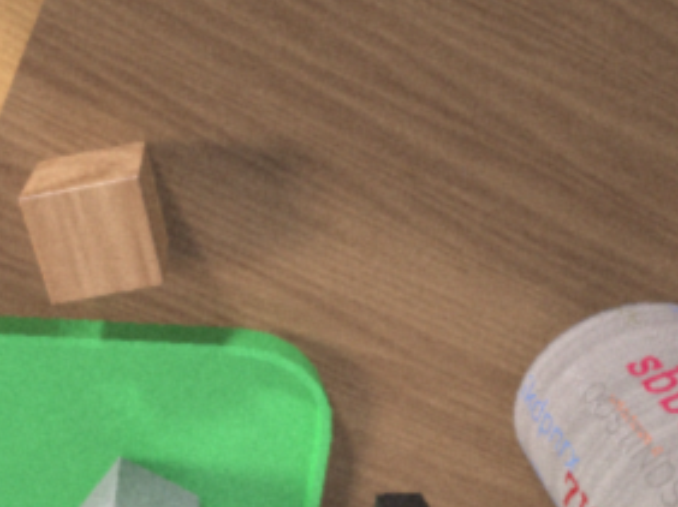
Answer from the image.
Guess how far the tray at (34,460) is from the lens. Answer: 25.4 cm
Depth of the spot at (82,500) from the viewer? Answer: 26.4 cm
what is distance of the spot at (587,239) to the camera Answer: 25.7 cm
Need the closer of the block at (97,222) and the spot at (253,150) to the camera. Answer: The block at (97,222)
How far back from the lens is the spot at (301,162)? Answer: 23.0 cm
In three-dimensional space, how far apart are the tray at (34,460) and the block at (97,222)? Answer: 11.0 cm
